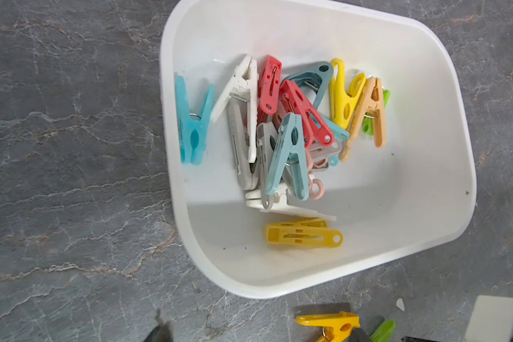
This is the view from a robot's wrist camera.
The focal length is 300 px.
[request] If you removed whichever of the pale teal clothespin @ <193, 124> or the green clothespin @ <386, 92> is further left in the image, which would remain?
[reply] The green clothespin
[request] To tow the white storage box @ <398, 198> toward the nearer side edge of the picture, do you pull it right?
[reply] Yes
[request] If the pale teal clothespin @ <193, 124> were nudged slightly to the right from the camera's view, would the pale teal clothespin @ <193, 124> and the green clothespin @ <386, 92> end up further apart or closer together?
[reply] Closer together
